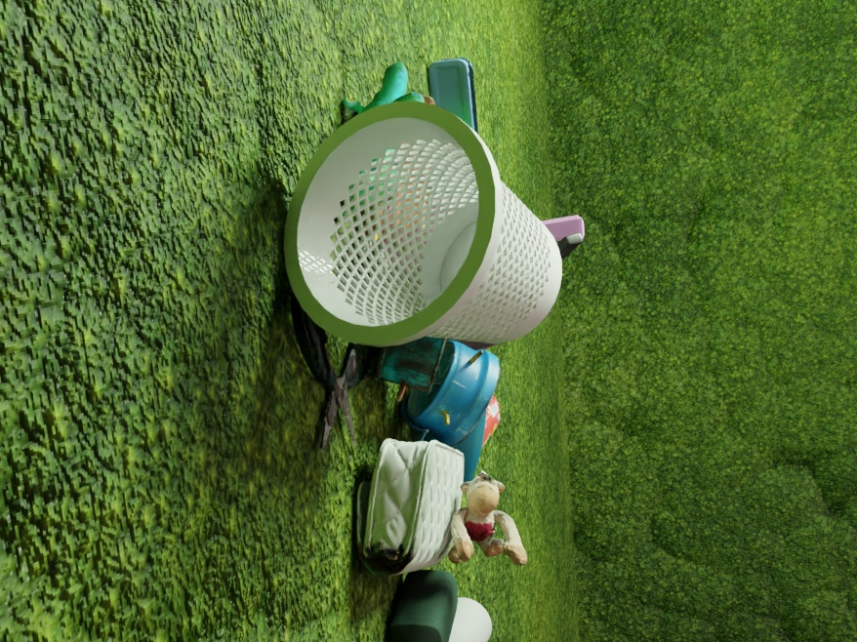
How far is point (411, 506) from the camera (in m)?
0.924
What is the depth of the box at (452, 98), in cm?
130.0
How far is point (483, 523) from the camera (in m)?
0.958
